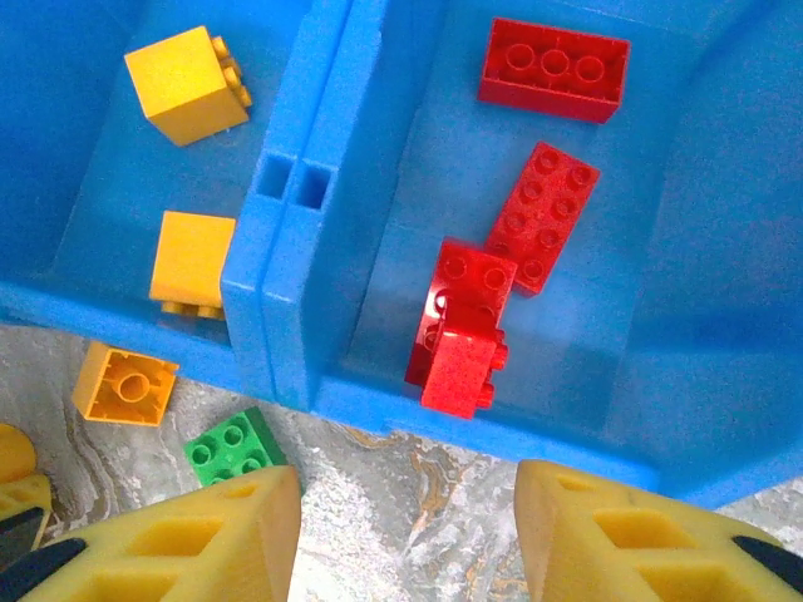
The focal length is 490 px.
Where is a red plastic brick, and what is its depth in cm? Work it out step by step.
Position in the image: (545, 69)
Edges: (485, 59), (622, 83)
Size in pixels = sqrt((622 - 485)**2 + (83 - 59)**2) = 139 px
Physical size ~ 6.5 cm
Distance from the camera = focal length * physical size / size in pixels = 490 * 6.5 / 139 = 22.9 cm
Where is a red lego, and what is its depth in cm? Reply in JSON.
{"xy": [469, 348], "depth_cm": 16.9}
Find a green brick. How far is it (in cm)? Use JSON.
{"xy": [241, 445], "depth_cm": 21.5}
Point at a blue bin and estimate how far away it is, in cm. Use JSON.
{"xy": [650, 376], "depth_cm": 20.7}
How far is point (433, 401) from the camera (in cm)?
17.6
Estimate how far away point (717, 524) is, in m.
0.07
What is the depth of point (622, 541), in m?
0.07
